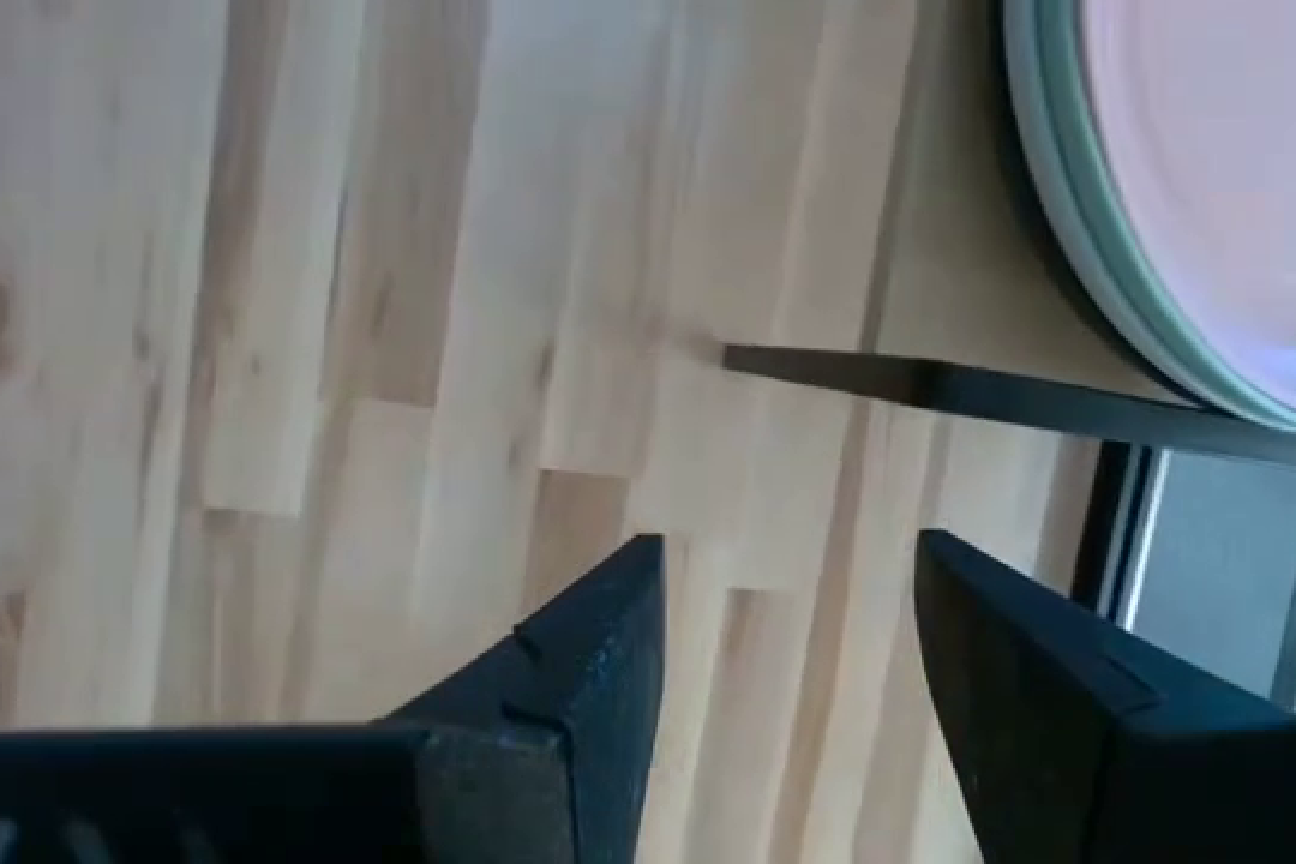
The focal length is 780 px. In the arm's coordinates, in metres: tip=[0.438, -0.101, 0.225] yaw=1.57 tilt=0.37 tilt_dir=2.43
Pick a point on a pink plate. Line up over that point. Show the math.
Pink plate: at (1287, 106)
Going straight down, the gripper lands at: (614, 434)
Offset right in the picture ≈ 0.135 m
Offset up in the picture ≈ 0.089 m
Picture right, in the arm's axes = (cos(yaw), sin(yaw)) = (cos(1.57), sin(1.57)) = (0.001, 1.000)
Picture up, in the arm's axes = (-sin(yaw), cos(yaw)) = (-1.000, 0.001)
Move = offset right · picture right + offset up · picture up = 0.135 · (0.001, 1.000) + 0.089 · (-1.000, 0.001) = (-0.089, 0.135) m
Goal = tip + move = (0.438, -0.101) + (-0.089, 0.135) = (0.349, 0.034) m
Length of the move = √((-0.089)² + 0.135²) = 0.162 m
Already lined up (within 0.02 m)? 0.162 ≥ 0.02, so no
